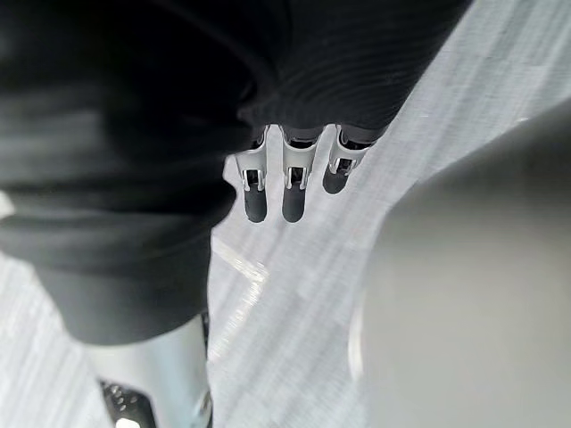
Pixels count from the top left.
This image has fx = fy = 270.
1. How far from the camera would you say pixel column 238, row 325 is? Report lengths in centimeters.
About 68.2 centimeters from the camera.
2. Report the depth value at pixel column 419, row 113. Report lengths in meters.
Roughly 0.558 meters.
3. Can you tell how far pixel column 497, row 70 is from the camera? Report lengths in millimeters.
The depth is 505 millimeters.
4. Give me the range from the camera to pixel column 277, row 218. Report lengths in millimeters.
679 millimeters, roughly.
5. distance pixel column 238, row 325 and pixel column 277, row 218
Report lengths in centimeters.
Around 28.6 centimeters, point to point.
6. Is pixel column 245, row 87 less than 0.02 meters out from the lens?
no
